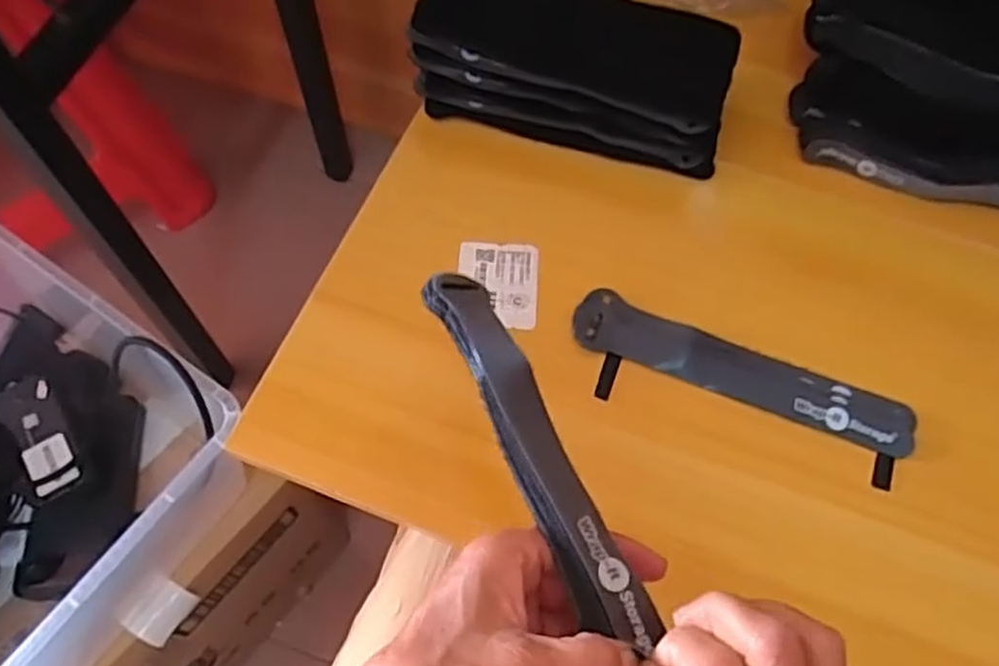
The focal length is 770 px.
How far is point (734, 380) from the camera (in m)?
0.441
